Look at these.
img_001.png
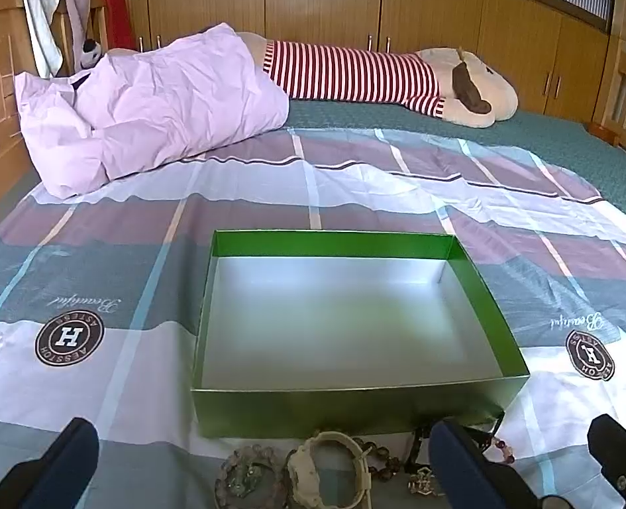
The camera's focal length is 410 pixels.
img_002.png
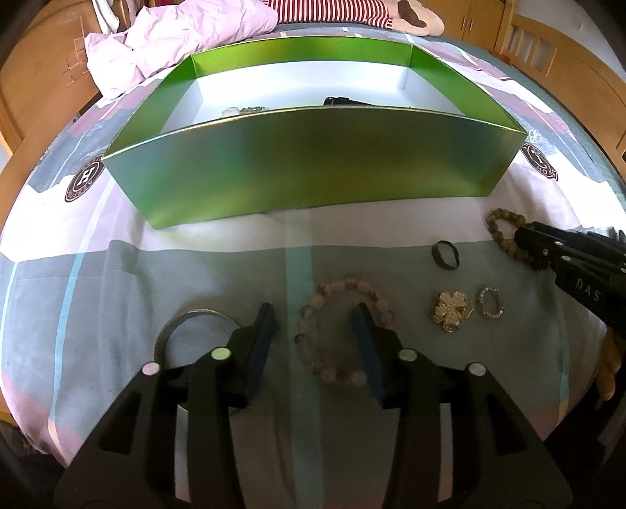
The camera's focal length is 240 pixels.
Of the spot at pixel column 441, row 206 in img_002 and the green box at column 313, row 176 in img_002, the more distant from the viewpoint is the spot at pixel column 441, row 206 in img_002.
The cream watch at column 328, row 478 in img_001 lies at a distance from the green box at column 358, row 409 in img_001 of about 6.2 cm.
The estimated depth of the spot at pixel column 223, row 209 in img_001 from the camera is 59.6 cm.
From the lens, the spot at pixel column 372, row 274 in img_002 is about 13.3 cm away.
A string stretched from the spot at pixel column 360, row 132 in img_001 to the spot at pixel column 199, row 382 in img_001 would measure 72.9 cm.
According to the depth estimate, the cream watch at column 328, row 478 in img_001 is 28.7 cm from the camera.
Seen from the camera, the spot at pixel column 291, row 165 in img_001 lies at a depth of 73.4 cm.
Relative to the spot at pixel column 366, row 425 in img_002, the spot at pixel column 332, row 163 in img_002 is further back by 3.1 cm.
